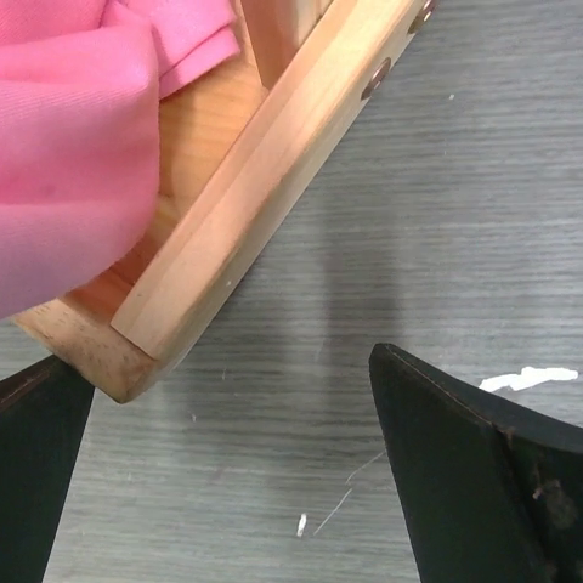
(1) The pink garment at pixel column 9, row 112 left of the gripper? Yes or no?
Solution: yes
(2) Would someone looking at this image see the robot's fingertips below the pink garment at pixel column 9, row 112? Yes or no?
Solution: yes
